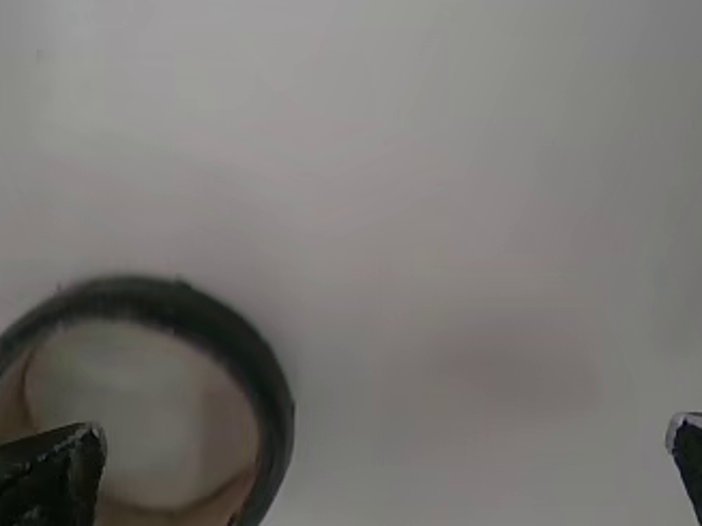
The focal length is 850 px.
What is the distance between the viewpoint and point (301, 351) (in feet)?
0.349

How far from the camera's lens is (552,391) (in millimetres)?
108

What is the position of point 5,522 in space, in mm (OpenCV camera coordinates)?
(-29, 22, 69)

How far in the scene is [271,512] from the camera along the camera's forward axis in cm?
11.0

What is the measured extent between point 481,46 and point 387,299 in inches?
1.23

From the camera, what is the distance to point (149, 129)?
99 mm

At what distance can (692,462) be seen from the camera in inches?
3.79

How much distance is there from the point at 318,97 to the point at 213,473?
0.048 m

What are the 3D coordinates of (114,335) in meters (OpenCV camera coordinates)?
(-0.029, 0.009, 0.102)

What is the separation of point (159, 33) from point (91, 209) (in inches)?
0.86

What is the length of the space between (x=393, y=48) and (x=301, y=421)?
0.047 m

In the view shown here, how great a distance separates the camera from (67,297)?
0.329ft

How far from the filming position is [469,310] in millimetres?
106

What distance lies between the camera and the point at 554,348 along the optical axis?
0.108 m

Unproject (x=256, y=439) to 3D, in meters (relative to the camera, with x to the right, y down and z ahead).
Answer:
(-0.012, 0.022, 0.103)

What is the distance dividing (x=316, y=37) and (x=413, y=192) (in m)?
0.021

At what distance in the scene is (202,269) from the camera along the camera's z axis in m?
0.103

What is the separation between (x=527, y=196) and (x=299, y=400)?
38 millimetres
